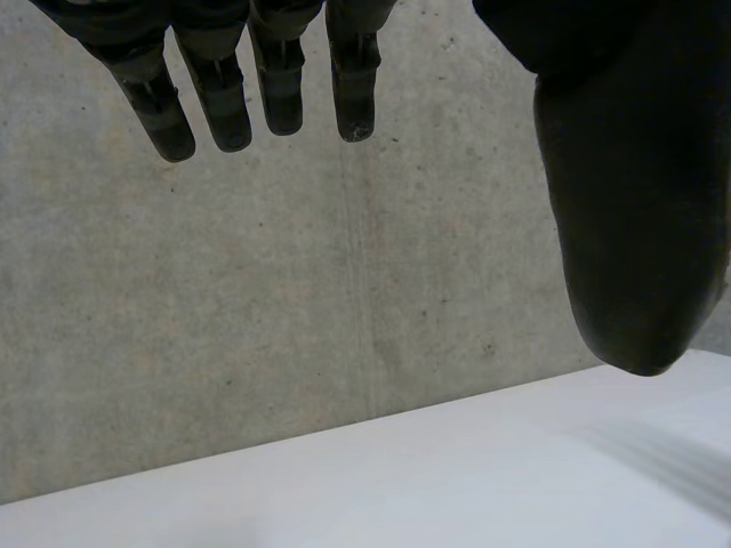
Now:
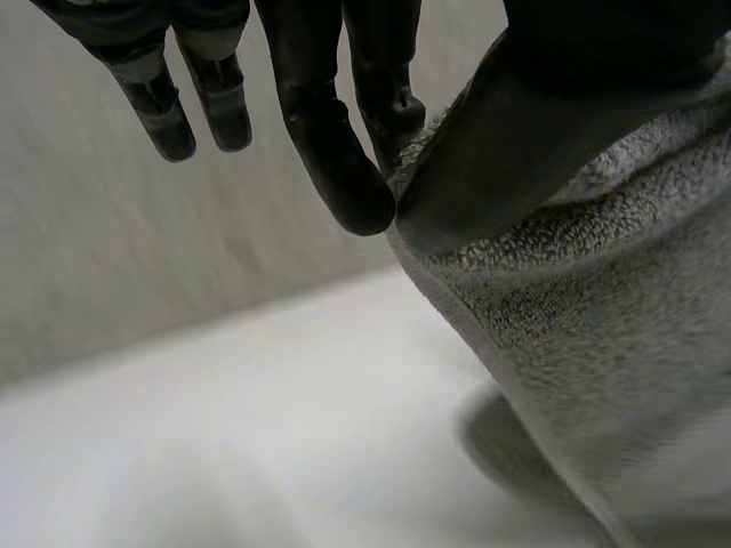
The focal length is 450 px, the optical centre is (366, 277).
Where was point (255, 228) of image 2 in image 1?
[403, 334]
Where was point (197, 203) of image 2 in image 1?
[355, 309]
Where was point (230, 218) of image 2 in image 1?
[381, 324]
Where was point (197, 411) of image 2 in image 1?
[346, 520]
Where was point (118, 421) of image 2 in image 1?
[275, 516]
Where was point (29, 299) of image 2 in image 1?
[212, 383]
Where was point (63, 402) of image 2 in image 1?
[228, 483]
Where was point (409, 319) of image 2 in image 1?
[558, 449]
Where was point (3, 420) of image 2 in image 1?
[183, 492]
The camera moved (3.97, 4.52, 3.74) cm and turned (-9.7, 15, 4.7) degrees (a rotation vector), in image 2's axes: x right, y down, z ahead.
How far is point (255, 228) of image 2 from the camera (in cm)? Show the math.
In image 1: (403, 334)
Lens distortion: small
Without the rotation = (403, 334) rotated by (9.7, -15, -4.7) degrees = (286, 259)
Parallax in x = 286 - 255 = 31 px
Pixels from centre = 286 - 366 = -80 px
Depth = (focal length · move right - pixels from centre · move ahead) / parallax = (450 · 3.97 - (-80) · 3.74) / 31 = (1786.5 - (-299.2)) / 31 = 2085.7 / 31 = 67.3 cm
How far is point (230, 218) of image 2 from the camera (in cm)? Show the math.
In image 1: (381, 324)
Lens distortion: small
Without the rotation = (381, 324) rotated by (9.7, -15, -4.7) degrees = (262, 251)
Parallax in y = 251 - 218 = 33 px
Pixels from centre = 251 - 277 = -26 px
Depth = (focal length · move down - pixels from centre · move ahead) / parallax = (450 · 4.52 - (-26) · 3.74) / 33 = (2034 - (-97.24)) / 33 = 2131.24 / 33 = 64.6 cm
